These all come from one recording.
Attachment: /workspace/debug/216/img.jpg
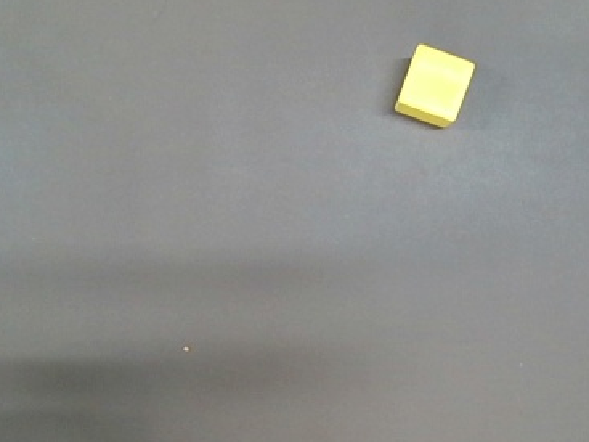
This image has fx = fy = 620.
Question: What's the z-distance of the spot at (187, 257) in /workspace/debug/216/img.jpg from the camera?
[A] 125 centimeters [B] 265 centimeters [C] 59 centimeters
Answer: C

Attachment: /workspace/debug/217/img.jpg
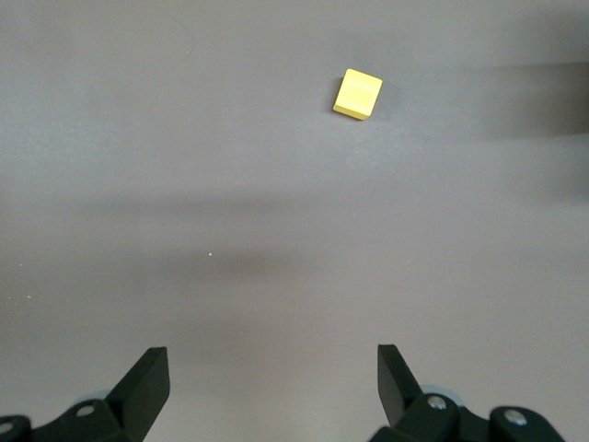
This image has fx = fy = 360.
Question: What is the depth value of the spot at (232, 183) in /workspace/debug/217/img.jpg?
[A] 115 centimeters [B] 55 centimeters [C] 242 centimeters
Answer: B

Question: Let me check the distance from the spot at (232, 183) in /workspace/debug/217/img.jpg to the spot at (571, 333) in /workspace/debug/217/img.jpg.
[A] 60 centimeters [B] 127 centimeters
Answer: A

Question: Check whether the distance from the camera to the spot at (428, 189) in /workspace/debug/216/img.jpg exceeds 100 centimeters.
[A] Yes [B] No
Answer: B

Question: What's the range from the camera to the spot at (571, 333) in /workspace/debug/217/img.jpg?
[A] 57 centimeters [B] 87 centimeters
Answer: A

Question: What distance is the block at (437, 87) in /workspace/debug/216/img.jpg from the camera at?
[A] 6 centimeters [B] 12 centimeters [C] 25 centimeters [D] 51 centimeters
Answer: D

